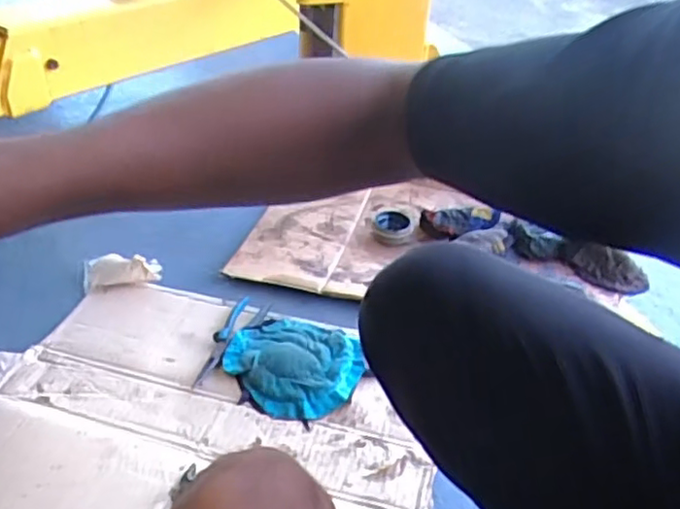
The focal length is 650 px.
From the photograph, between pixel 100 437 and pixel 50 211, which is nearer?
pixel 50 211

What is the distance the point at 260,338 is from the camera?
0.96m

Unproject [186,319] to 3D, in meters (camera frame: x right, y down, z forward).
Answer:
(-0.238, 0.100, 1.009)

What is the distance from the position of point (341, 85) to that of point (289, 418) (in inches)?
21.65

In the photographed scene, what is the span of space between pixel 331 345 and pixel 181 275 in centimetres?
30.4

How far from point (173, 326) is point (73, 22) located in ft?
1.56

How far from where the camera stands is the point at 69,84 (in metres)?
1.17

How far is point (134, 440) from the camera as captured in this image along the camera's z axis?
81.7 cm

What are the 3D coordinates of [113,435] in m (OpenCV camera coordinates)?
(-0.286, 0.228, 0.822)

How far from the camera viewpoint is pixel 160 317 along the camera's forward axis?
1.02m

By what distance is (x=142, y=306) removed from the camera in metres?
1.04

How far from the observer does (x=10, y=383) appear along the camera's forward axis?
0.87 m

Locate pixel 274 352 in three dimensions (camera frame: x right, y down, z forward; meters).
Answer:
(-0.092, 0.137, 0.914)

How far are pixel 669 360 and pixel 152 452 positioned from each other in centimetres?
60.0

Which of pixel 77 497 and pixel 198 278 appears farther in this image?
pixel 198 278

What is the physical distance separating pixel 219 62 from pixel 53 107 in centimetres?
29.3

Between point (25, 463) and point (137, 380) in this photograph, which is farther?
point (137, 380)

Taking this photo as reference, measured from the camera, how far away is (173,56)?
1.18 metres

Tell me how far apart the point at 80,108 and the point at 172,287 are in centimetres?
34.0

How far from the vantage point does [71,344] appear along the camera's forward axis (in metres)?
0.94

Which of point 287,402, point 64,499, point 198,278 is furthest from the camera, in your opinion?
point 198,278

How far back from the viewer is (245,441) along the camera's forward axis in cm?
82.6

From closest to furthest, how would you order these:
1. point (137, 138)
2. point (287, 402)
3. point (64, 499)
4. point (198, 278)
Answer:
point (137, 138), point (64, 499), point (287, 402), point (198, 278)
